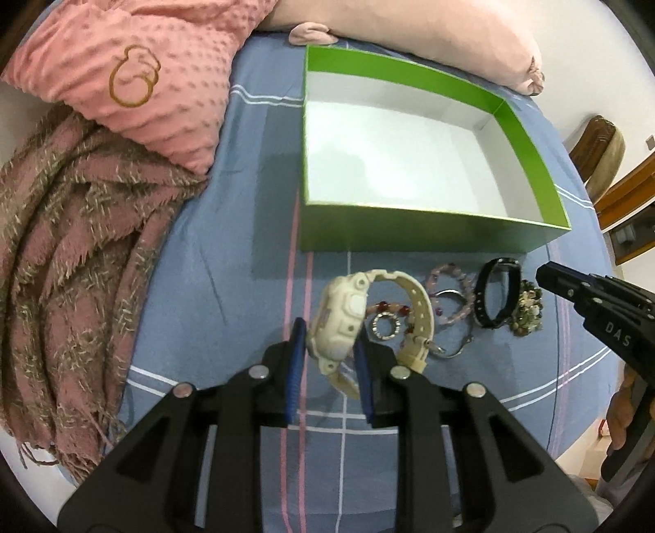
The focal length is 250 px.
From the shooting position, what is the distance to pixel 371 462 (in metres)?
0.149

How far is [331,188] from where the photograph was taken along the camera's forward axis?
0.712ft

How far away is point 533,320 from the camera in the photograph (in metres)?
0.196

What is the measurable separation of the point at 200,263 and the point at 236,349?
0.072m

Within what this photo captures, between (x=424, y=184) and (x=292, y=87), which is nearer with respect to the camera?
(x=424, y=184)

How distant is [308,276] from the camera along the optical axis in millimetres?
191

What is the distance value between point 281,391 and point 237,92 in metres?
0.301

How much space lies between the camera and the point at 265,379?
7.3cm

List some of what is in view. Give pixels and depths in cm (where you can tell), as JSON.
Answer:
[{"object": "pink dotted pillow", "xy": [135, 78]}, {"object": "cream watch", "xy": [339, 315], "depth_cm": 10.0}, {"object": "brown-pink fringed scarf", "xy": [69, 254]}, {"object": "thin silver bangle", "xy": [452, 323]}]

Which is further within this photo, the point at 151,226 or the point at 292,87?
the point at 292,87

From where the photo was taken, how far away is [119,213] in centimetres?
13.8

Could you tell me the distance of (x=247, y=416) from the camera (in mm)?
56

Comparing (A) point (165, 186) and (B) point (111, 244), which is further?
(A) point (165, 186)

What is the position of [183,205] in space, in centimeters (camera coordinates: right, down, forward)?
(-12.7, -4.9, 19.2)

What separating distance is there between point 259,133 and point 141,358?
0.237m

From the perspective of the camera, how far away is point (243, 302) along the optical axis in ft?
0.581

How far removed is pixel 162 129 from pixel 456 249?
269 millimetres

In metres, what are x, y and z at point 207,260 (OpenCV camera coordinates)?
(-0.094, 0.000, 0.182)
